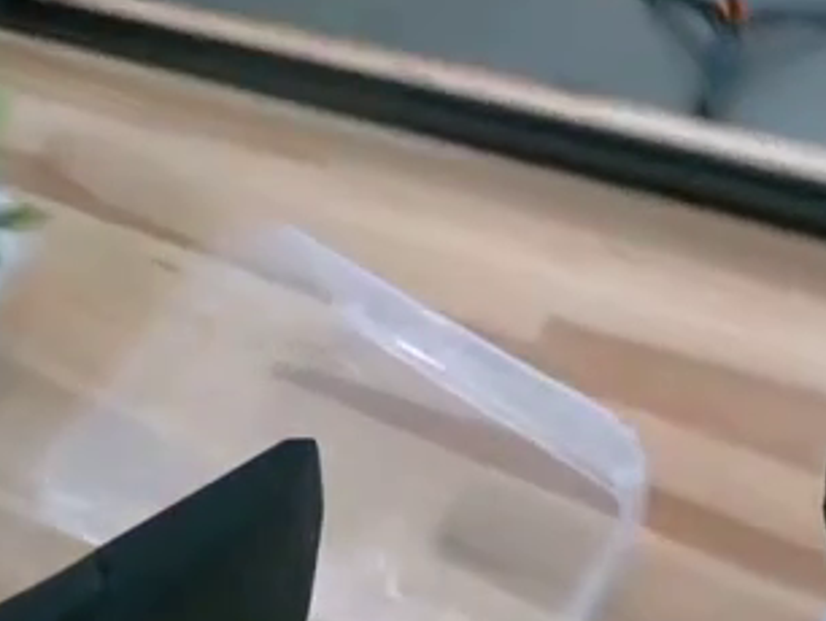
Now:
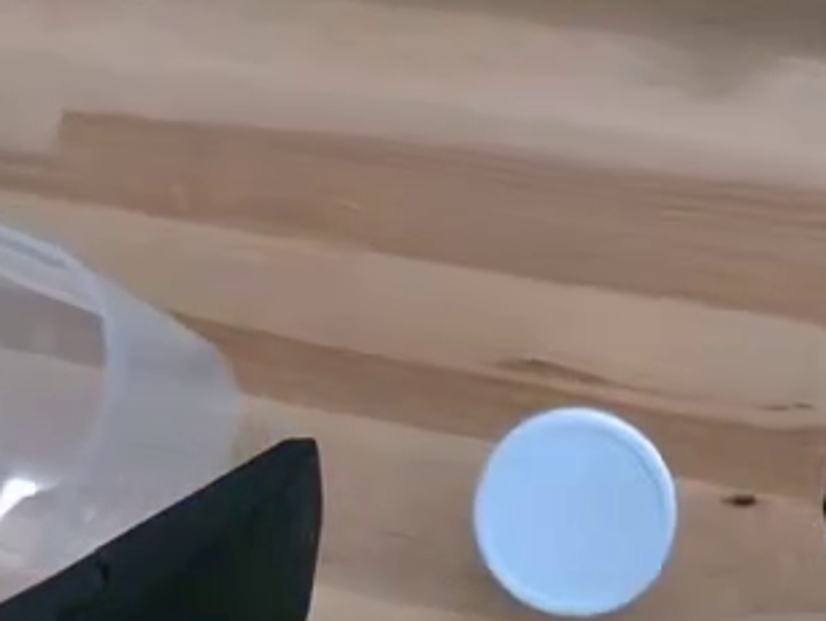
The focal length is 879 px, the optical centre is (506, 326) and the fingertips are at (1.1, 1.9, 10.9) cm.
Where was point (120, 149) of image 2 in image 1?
[578, 347]
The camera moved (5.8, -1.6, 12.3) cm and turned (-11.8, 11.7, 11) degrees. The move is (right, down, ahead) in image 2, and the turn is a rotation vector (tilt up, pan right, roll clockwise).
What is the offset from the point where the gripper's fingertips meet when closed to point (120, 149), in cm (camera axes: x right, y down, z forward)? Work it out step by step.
In image 1: (578, 347)
Lens distortion: small
Corrected for the turn = (578, 347) rotated by (11.8, -11.7, -11) degrees = (383, 167)
Shift in x = 383 − 120 = 263 px
Pixels from centre = 383 − 506 = -123 px
Depth = (focal length × move right − pixels from centre × move ahead) ÷ shift = (879 × 5.8 − (-123) × 12.3) ÷ 263 = (5098.2 − (-1512.9)) ÷ 263 = 6611.1 ÷ 263 = 25.1 cm
Right of the camera = (x − centre x) × depth ÷ focal length = (120 − 506) × 25.1 ÷ 879 = -11.0 cm
Down from the camera = (y − centre y) × depth ÷ focal length = (149 − 326) × 25.1 ÷ 879 = -5.1 cm
Offset = (right, down, depth) − fingertips = (-11.0, -5.1, 25.1) − (1.1, 1.9, 10.9) = (-12.1, -7.0, 14.2) cm
Between the fingers? no
